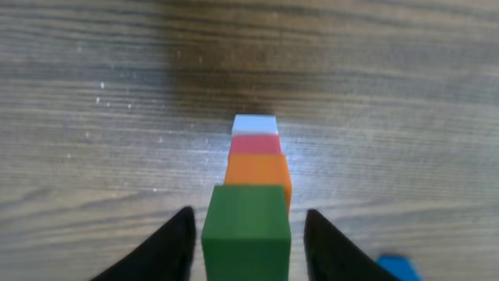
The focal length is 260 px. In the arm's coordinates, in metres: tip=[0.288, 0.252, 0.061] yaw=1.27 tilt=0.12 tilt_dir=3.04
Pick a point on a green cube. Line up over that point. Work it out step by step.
Green cube: pixel (245, 229)
Where the gripper would land: (249, 221)
Error right in the image ≈ 0.000 m
Error up in the image ≈ 0.011 m (as if seen from straight overhead; perspective puts the point's pixel below the landing spot)
Image right, in the arm's axes = (cos(yaw), sin(yaw)) = (cos(1.27), sin(1.27)) = (0.296, 0.955)
Image up, in the arm's axes = (-sin(yaw), cos(yaw)) = (-0.955, 0.296)
Move = error right × image right + error up × image up = 0.000 × (0.296, 0.955) + 0.011 × (-0.955, 0.296) = (-0.011, 0.003) m
Goal = tip + move = (0.288, 0.252) + (-0.011, 0.003) = (0.277, 0.255) m
Length of the move = √((-0.011)² + 0.003²) = 0.011 m
Already lined up (within 0.02 m)? 0.011 < 0.02, so yes
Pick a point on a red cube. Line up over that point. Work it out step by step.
Red cube: pixel (256, 144)
Where the gripper would land: (249, 221)
Error right in the image ≈ 0.002 m
Error up in the image ≈ 0.016 m
Image right, in the arm's axes = (cos(yaw), sin(yaw)) = (cos(1.27), sin(1.27)) = (0.296, 0.955)
Image up, in the arm's axes = (-sin(yaw), cos(yaw)) = (-0.955, 0.296)
Move = error right × image right + error up × image up = 0.002 × (0.296, 0.955) + 0.016 × (-0.955, 0.296) = (-0.015, 0.007) m
Goal = tip + move = (0.288, 0.252) + (-0.015, 0.007) = (0.273, 0.259) m
Length of the move = √((-0.015)² + 0.007²) = 0.017 m
Already lined up (within 0.02 m)? 0.017 < 0.02, so yes
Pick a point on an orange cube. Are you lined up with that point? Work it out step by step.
Orange cube: pixel (261, 169)
Where the gripper would land: (249, 221)
Error right in the image ≈ 0.005 m
Error up in the image ≈ 0.014 m
Image right, in the arm's axes = (cos(yaw), sin(yaw)) = (cos(1.27), sin(1.27)) = (0.296, 0.955)
Image up, in the arm's axes = (-sin(yaw), cos(yaw)) = (-0.955, 0.296)
Move = error right × image right + error up × image up = 0.005 × (0.296, 0.955) + 0.014 × (-0.955, 0.296) = (-0.012, 0.009) m
Goal = tip + move = (0.288, 0.252) + (-0.012, 0.009) = (0.276, 0.261) m
Length of the move = √((-0.012)² + 0.009²) = 0.015 m
Lined up (within 0.02 m)? 0.015 < 0.02, so yes
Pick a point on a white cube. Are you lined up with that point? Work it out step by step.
White cube: pixel (255, 123)
Where the gripper would land: (249, 221)
Error right in the image ≈ 0.001 m
Error up in the image ≈ 0.019 m
Image right, in the arm's axes = (cos(yaw), sin(yaw)) = (cos(1.27), sin(1.27)) = (0.296, 0.955)
Image up, in the arm's axes = (-sin(yaw), cos(yaw)) = (-0.955, 0.296)
Move = error right × image right + error up × image up = 0.001 × (0.296, 0.955) + 0.019 × (-0.955, 0.296) = (-0.018, 0.007) m
Goal = tip + move = (0.288, 0.252) + (-0.018, 0.007) = (0.270, 0.259) m
Length of the move = √((-0.018)² + 0.007²) = 0.019 m
Lined up (within 0.02 m)? 0.019 < 0.02, so yes
